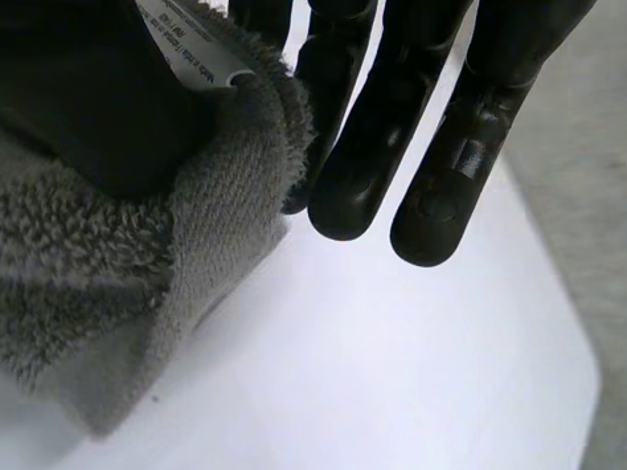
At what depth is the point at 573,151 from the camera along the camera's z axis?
640 mm

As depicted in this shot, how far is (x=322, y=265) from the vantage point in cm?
31.5

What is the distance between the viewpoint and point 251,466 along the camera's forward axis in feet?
0.75

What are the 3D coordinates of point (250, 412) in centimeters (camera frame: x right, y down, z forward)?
(-2.9, 8.2, 23.8)

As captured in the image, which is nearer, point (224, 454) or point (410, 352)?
point (224, 454)

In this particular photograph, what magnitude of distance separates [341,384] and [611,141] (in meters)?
0.49

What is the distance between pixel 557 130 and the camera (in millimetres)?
643

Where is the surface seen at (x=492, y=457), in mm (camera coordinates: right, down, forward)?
(131, 163, 388)

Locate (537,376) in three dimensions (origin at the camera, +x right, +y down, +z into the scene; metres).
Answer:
(0.211, 0.134, 0.507)

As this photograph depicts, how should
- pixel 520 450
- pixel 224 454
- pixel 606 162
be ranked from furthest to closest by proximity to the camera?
pixel 606 162, pixel 520 450, pixel 224 454

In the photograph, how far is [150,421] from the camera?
20.1 cm

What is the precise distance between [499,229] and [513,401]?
0.651 feet

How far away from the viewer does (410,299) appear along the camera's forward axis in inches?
14.86

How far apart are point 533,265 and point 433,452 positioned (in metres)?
0.35

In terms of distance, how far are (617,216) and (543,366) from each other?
22.2 cm

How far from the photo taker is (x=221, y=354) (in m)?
0.24

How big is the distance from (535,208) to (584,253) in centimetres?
7.8

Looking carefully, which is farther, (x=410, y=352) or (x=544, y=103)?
(x=544, y=103)

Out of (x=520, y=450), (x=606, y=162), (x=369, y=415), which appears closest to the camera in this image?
(x=369, y=415)

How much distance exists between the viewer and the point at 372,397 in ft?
1.00

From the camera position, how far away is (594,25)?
0.60 metres

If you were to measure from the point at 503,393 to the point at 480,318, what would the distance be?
0.06 meters

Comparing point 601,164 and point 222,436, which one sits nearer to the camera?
point 222,436
